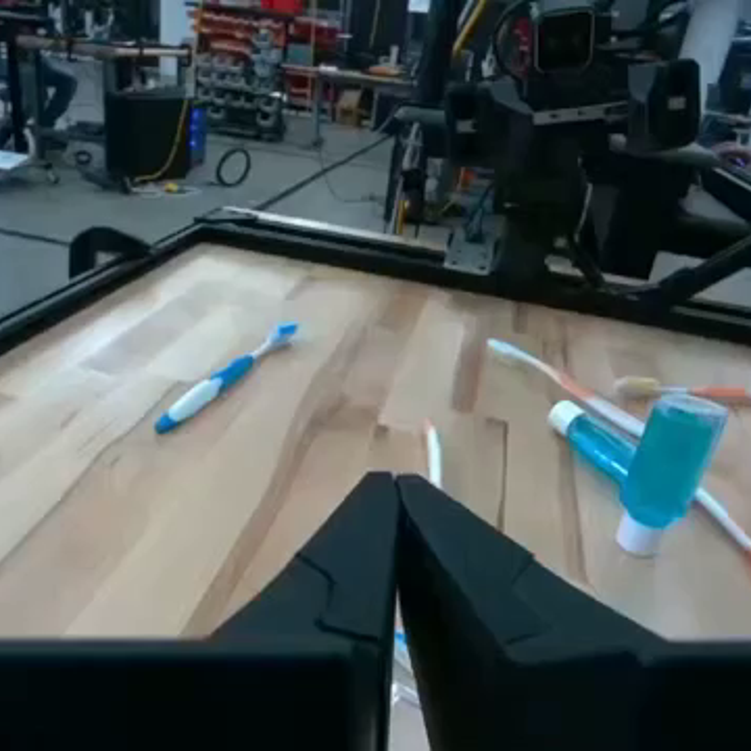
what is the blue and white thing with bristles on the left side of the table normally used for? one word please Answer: brushing
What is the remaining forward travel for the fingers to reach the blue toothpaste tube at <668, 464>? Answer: 5.8 in
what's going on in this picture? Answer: a black gripper is over a wooden table with toothbrushes and blue containers with white caps on it, in a cluttered workshop.
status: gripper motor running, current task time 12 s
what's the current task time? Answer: the current task time is 12 s.
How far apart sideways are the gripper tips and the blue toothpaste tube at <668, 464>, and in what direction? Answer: Right 4.9 in
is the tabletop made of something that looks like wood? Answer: yes, it looks like wood
